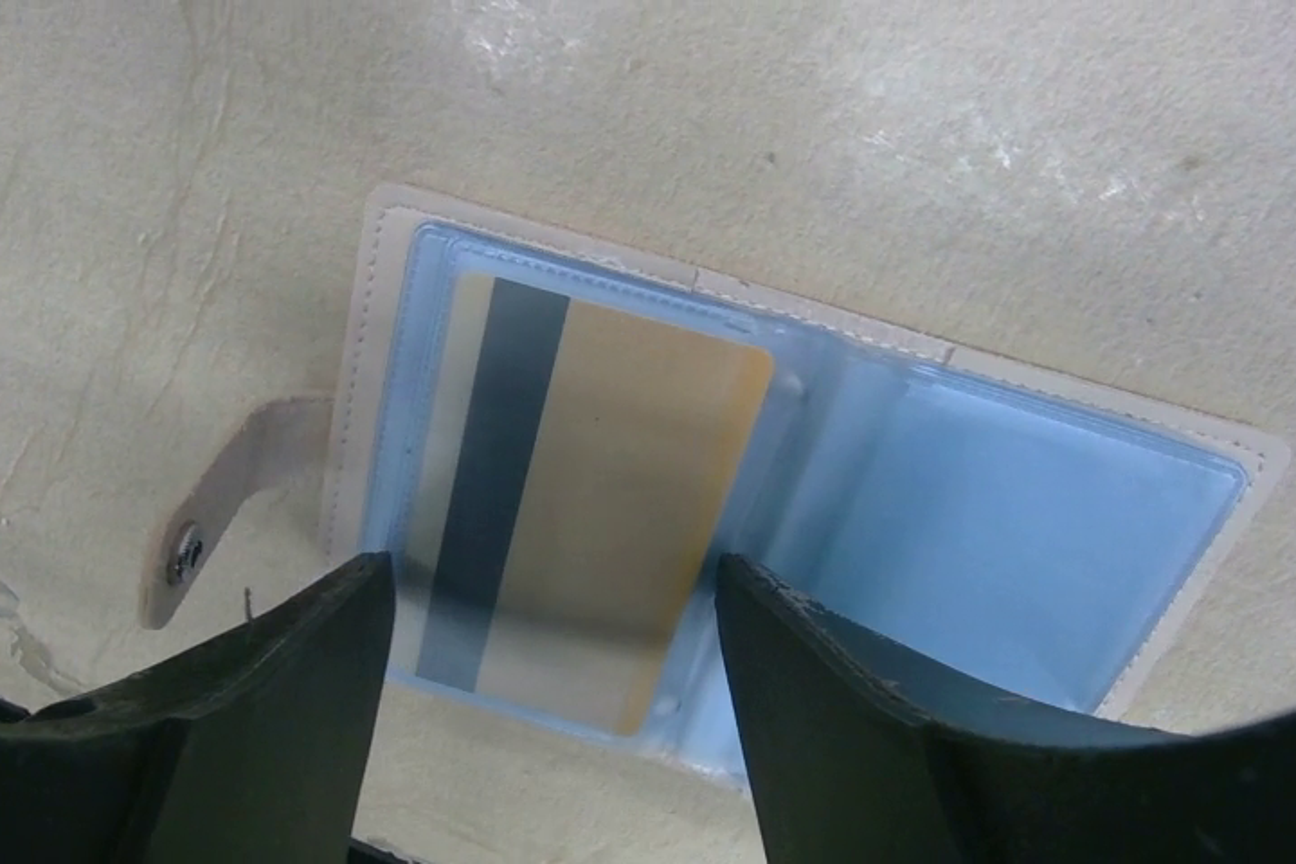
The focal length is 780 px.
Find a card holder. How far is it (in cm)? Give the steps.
Location: (620, 418)
Endpoints: (335, 415), (1160, 651)
Apparent span = sqrt((1160 - 335)^2 + (651 - 415)^2) = 858 px
Actual span ≈ 16.4 cm
Depth = focal length * actual span / apparent span = 780 * 16.4 / 858 = 14.9 cm
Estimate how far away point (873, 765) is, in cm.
7.5
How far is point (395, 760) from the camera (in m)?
0.189
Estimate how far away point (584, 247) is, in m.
0.136
